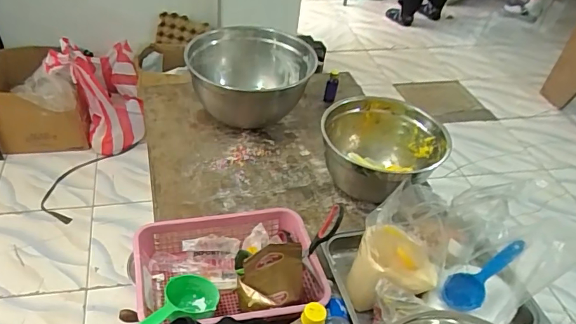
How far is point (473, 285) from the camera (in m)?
0.716
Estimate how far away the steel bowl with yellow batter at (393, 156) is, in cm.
97.7
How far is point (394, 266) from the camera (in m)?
0.741
